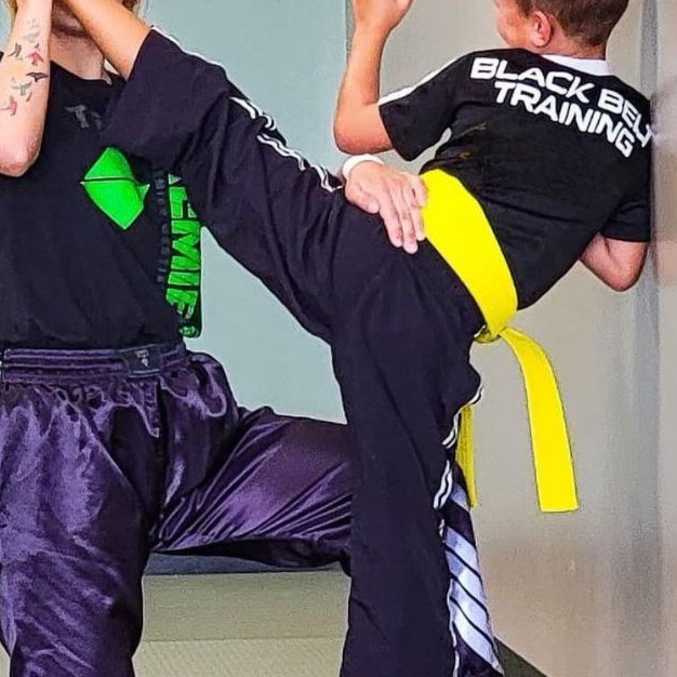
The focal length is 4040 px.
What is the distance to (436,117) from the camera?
485 cm

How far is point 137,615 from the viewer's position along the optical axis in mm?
4688

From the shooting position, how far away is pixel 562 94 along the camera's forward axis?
180 inches

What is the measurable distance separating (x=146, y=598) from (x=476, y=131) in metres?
4.14

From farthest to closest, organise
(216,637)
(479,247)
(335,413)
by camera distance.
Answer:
(335,413)
(216,637)
(479,247)

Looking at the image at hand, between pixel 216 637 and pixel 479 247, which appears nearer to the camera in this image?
pixel 479 247

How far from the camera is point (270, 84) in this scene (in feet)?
31.3

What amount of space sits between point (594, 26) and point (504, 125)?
0.18 m

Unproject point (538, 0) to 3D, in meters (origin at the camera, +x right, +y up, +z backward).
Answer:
(0.23, 0.39, -4.67)

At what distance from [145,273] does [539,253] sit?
492mm

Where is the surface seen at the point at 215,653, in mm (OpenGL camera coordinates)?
(-218, -558, -7174)

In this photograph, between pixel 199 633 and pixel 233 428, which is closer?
pixel 233 428

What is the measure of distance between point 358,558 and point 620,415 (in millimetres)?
676

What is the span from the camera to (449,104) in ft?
15.8

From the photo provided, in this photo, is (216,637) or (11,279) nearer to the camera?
(11,279)

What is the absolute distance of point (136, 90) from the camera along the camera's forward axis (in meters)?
4.51

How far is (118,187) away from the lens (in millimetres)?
4736

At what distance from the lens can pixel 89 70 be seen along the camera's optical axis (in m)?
4.88

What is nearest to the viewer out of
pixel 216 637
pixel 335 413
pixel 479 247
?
pixel 479 247

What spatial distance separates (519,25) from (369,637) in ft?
2.51

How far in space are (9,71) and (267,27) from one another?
5.05 meters

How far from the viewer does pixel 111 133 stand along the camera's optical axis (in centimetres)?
457

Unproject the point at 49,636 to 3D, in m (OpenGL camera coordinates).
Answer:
(-0.32, -0.33, -4.54)
